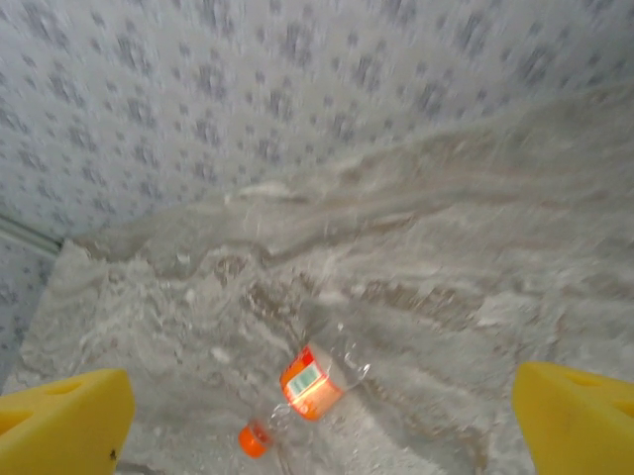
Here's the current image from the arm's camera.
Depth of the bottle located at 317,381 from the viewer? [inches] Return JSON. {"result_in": 13}
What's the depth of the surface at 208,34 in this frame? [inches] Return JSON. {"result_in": 16}
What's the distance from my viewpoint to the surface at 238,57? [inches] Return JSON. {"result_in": 17}
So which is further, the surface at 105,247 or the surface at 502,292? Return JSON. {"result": "surface at 105,247"}
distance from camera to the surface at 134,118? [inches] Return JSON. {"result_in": 20}
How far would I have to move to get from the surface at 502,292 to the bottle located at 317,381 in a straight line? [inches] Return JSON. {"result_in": 8}
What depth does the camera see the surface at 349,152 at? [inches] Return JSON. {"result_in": 21}
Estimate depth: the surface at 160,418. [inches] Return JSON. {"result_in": 18}
